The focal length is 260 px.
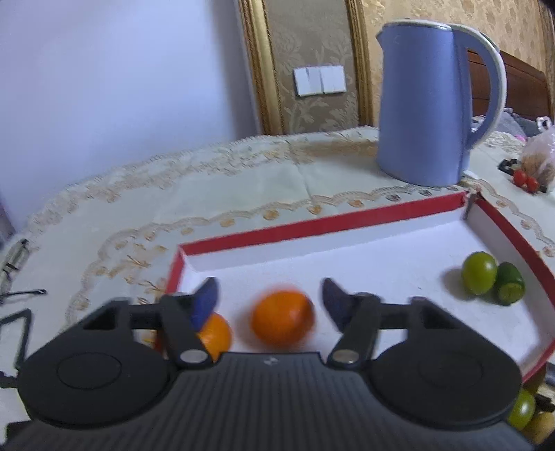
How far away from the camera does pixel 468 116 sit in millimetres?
255

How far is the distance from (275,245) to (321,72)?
718mm

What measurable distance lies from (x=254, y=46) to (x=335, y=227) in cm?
66.7

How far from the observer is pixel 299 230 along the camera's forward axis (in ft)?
0.764

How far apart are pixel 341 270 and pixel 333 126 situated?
2.429ft

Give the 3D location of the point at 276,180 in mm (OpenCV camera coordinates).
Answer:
(11, -57, 384)

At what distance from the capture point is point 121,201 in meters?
0.417

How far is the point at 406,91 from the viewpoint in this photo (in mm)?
275

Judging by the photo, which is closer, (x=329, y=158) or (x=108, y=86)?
(x=329, y=158)

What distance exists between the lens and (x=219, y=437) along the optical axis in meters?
0.036

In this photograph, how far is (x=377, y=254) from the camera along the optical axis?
0.225 m

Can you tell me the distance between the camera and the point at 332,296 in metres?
0.114

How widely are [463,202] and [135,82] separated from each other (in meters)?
0.918

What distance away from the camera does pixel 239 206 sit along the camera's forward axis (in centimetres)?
33.8

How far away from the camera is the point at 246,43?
0.642m

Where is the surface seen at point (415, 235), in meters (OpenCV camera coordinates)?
(0.149, 0.016, 0.235)

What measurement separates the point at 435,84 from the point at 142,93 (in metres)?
0.829

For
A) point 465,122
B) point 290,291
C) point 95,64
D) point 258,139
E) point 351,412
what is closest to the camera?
point 351,412

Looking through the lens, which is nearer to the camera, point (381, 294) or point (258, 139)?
point (381, 294)

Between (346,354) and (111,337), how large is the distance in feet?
0.227

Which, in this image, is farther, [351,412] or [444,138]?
[444,138]

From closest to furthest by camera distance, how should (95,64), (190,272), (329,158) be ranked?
(190,272), (329,158), (95,64)

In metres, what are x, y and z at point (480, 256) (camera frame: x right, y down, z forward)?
(0.174, 0.030, 0.159)
